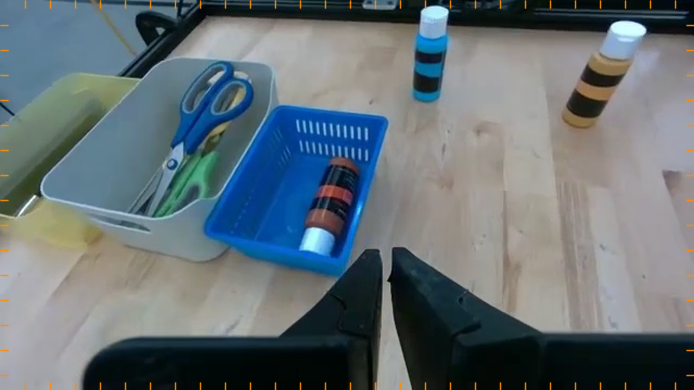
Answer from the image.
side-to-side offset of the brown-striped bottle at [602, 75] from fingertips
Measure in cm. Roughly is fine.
Right 22 centimetres.
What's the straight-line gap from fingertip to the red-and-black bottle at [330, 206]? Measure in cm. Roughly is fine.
Approx. 19 centimetres.
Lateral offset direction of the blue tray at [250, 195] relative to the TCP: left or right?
Left.
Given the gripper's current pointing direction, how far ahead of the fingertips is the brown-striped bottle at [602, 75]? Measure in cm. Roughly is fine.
Approx. 25 centimetres.
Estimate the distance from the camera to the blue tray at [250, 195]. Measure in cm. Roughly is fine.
Approx. 31 centimetres.
